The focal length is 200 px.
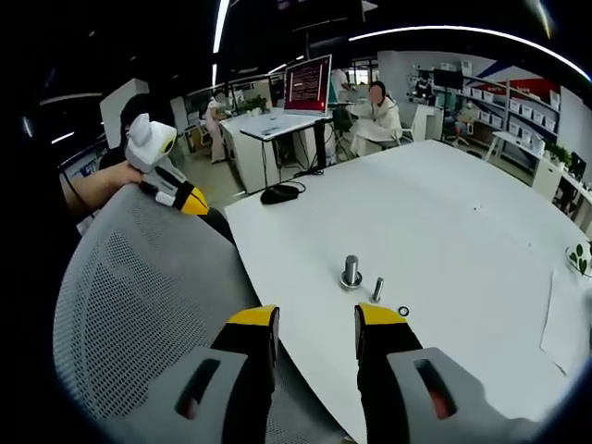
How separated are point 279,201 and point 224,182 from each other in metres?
2.85

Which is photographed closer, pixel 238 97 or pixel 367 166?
pixel 367 166

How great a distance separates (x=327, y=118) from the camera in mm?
636

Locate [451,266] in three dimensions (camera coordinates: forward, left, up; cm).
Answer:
(30.2, -28.5, -9.0)

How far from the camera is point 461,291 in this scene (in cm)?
25.5

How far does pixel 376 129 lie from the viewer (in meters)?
2.05

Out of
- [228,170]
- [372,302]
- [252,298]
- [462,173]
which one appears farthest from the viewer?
[228,170]

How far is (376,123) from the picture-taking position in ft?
6.63

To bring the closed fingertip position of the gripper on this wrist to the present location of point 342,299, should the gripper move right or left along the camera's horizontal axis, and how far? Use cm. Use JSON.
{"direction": "right", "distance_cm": 4.6}

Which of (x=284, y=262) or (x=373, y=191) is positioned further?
(x=373, y=191)

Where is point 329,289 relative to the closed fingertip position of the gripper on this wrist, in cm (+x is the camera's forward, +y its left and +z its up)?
(19.0, -2.6, -6.0)

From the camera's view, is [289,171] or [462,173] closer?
[462,173]

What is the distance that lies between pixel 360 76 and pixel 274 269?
5.44 m

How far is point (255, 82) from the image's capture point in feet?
13.64

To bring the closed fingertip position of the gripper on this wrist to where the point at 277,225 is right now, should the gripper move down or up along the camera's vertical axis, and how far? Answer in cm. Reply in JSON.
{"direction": "up", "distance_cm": 4.6}

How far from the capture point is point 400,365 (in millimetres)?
48

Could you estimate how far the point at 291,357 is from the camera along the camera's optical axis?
228 mm

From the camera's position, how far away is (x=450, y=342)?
7.65 inches

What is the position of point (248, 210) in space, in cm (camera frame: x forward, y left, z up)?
(54.4, 17.0, 3.2)

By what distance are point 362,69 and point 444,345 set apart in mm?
5667

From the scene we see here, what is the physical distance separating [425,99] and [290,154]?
153.77 inches

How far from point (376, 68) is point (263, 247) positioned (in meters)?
5.52

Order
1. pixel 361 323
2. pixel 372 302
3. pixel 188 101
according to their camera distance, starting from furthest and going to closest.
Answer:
pixel 188 101 > pixel 372 302 > pixel 361 323

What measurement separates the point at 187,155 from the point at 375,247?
19.476 feet

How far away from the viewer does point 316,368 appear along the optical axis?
21.1 cm

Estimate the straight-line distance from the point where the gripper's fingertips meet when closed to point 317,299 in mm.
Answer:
191

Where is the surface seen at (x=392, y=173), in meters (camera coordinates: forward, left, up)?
(0.627, -0.299, 0.169)
